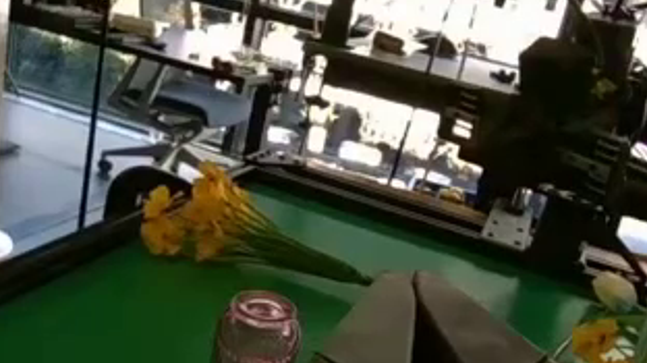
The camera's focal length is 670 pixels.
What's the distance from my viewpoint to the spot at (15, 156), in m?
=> That's 3.320 metres.
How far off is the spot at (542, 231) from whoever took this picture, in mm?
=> Maybe 734 millimetres.
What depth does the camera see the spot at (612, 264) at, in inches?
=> About 29.5 inches from the camera.
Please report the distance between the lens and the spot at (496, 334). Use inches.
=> The spot at (496, 334) sits about 3.1 inches away.
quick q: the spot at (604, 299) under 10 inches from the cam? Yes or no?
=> no
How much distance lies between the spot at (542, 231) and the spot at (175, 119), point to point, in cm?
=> ~271.0 centimetres
